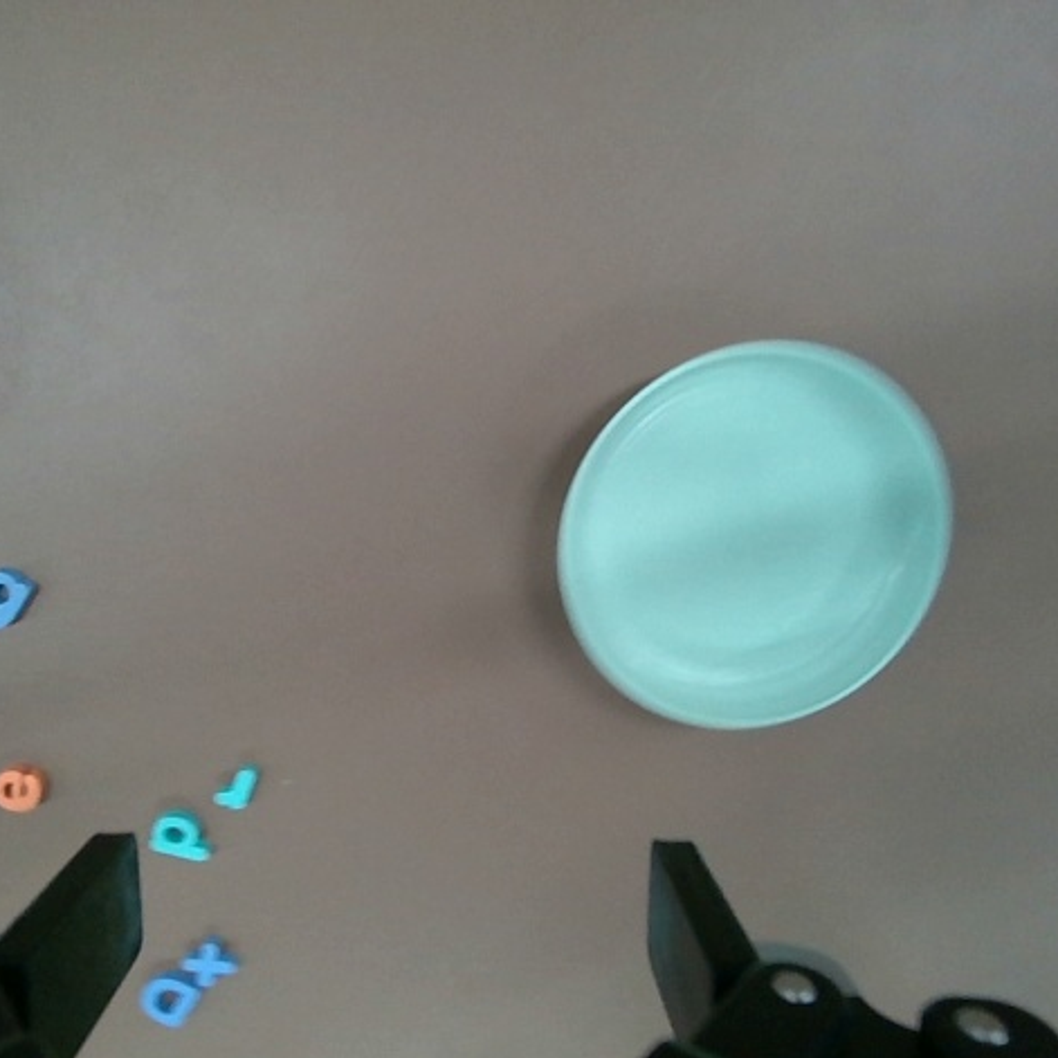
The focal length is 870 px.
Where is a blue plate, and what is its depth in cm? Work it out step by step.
Pixel: (755, 529)
Edges: (610, 680), (899, 390)
Size in the image = √((899 - 610)² + (680 - 390)²) = 409 px
Real size ≈ 20.2 cm
Distance from the camera = focal length · real size / size in the image = 870 · 20.2 / 409 = 43.0 cm
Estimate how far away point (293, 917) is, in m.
0.510
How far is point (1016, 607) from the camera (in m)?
0.475
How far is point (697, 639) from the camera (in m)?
0.470
